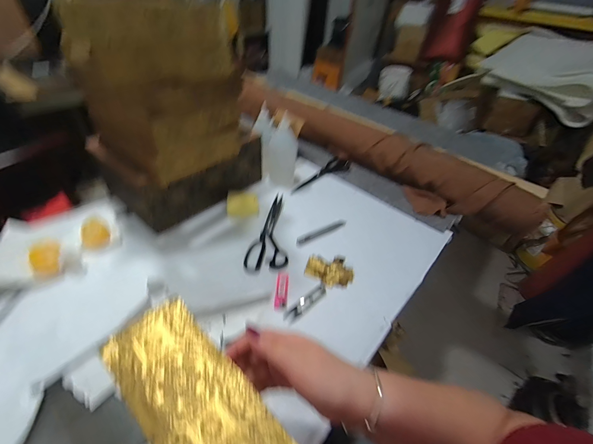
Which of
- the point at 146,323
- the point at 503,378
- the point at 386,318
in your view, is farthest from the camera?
the point at 503,378

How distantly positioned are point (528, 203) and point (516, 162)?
0.98 meters

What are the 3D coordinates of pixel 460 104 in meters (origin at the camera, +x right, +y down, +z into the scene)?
(1.066, -0.765, 1.781)

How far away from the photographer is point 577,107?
1235mm

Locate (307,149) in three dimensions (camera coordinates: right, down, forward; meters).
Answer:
(0.037, -0.246, 0.933)

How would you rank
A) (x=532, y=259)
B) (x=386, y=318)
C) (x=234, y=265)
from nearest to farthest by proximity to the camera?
(x=386, y=318) < (x=234, y=265) < (x=532, y=259)

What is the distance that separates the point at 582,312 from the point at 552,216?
18.37 inches

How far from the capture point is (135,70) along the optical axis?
0.41 metres

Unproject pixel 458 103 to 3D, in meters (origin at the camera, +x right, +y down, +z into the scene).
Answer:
(1.075, -0.788, 1.815)

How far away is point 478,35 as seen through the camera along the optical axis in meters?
2.03

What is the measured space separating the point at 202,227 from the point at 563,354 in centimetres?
158.7

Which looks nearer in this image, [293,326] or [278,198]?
[293,326]

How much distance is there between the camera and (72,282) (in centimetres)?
50.8

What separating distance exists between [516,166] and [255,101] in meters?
1.38

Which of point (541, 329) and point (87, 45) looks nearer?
point (87, 45)

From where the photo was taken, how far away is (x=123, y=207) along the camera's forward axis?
656 millimetres

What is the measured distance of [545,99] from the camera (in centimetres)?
137.4

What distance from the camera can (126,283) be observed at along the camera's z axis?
20.40 inches

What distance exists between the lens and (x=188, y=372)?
9.66 inches

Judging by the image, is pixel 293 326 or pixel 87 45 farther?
pixel 293 326

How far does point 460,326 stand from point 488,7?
2.16 m

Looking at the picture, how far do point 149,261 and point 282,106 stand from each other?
0.71m

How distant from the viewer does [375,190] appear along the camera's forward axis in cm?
81.7
